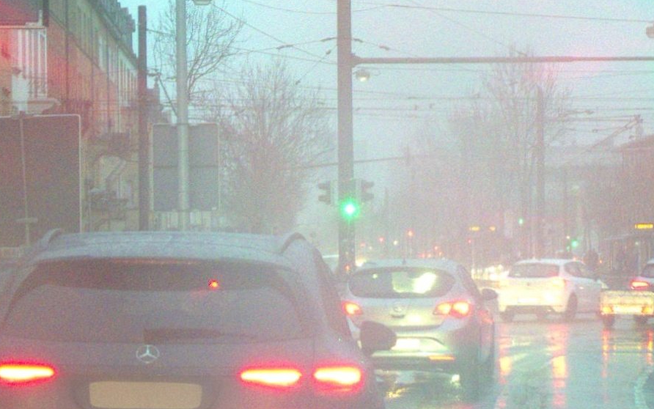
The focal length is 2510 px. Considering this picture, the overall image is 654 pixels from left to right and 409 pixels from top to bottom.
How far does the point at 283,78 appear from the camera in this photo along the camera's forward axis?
9.32 meters

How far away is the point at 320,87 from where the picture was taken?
930cm

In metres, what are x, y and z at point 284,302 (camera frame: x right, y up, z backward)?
(-0.16, -0.36, -9.37)

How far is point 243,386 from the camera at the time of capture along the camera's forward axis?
30.5 feet

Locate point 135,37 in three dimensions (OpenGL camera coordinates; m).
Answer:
(-0.71, 0.61, -9.27)

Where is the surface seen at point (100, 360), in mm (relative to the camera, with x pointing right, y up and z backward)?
(-836, -574, -9239)

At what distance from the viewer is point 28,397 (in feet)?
30.4

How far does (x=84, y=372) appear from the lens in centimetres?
928

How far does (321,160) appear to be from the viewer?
944 centimetres

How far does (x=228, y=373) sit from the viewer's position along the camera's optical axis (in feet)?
30.4

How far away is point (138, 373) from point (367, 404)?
86 centimetres

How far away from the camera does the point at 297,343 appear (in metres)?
9.29

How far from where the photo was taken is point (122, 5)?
30.6ft
